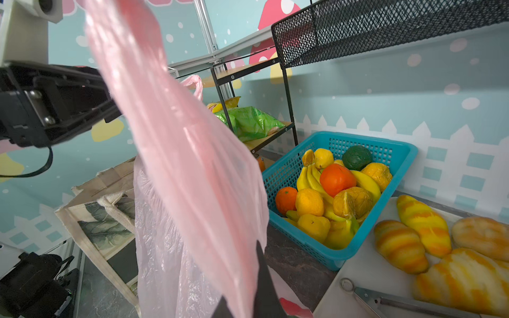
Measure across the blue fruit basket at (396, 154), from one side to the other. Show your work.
Real span ≈ 26.6 cm
Edge pixels: (287, 153), (380, 213)
Span in pixels = √((380 − 287)² + (213 − 153)²) = 111 px
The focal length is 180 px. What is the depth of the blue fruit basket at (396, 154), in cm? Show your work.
Distance from the camera = focal length × real span ÷ span in pixels = 180 × 26.6 ÷ 111 = 43.1 cm
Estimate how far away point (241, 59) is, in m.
0.744
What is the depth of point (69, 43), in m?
0.561
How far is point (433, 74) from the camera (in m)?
0.347
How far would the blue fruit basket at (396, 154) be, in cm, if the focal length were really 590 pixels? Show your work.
Distance from the camera = focal length × real span ÷ span in pixels = 590 × 26.6 ÷ 111 = 141.4 cm
